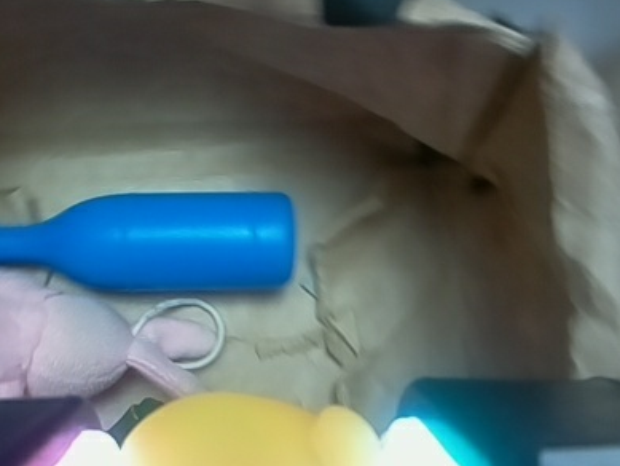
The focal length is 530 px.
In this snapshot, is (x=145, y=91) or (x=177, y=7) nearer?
(x=177, y=7)

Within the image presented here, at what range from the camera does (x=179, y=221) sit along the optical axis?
16.7 centimetres

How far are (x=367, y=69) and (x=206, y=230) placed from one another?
69 millimetres

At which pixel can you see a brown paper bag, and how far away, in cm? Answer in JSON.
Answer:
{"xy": [141, 47], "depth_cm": 17.0}

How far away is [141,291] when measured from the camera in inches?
6.89

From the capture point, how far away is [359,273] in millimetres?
202

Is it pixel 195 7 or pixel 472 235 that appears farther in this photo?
pixel 472 235

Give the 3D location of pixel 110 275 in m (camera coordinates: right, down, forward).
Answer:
(-0.065, 0.014, 0.165)

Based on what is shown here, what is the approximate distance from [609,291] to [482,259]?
0.095 meters

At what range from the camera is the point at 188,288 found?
17.6 centimetres

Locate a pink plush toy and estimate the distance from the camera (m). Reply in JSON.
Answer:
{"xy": [23, 342], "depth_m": 0.140}

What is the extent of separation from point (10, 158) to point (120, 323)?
8.1cm

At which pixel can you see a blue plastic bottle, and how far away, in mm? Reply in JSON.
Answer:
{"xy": [141, 243], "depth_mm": 164}

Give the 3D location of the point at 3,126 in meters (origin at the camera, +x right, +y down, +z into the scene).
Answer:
(-0.112, -0.040, 0.180)

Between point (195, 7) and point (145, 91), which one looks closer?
point (195, 7)

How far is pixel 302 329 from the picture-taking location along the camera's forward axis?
0.196 meters

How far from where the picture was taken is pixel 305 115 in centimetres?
20.4

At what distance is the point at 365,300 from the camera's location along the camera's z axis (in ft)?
0.660

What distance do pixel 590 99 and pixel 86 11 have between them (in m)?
0.125

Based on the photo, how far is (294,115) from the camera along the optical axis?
20.3 cm
